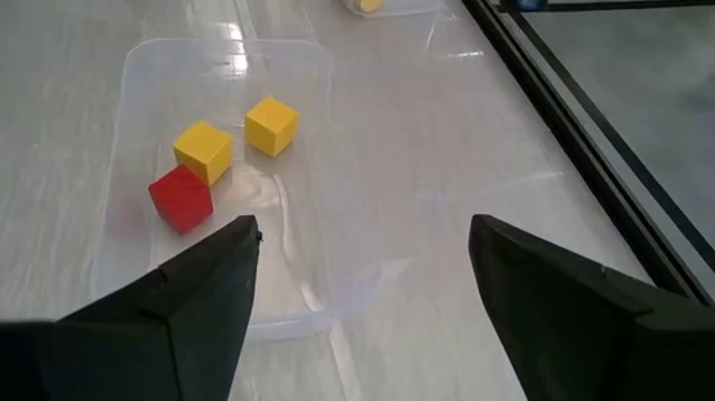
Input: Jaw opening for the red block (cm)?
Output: ~3.4 centimetres.
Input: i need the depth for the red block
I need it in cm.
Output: ~27.1 centimetres.
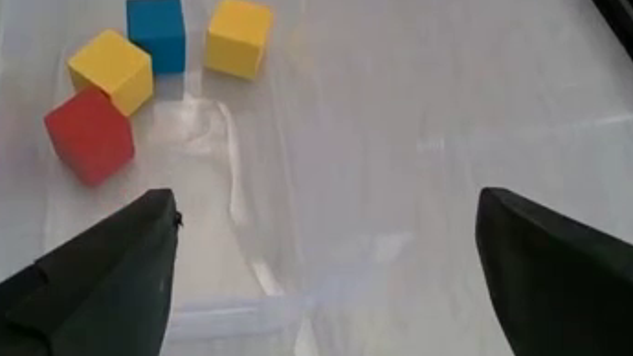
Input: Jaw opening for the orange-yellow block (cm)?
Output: ~3.1 centimetres.
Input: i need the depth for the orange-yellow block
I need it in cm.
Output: ~31.7 centimetres.
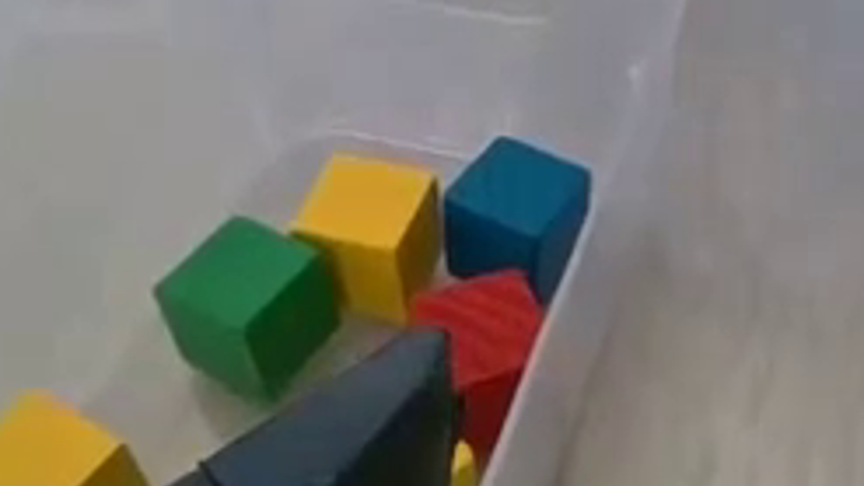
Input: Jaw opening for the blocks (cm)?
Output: ~3.9 centimetres.
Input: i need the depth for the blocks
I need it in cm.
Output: ~29.3 centimetres.
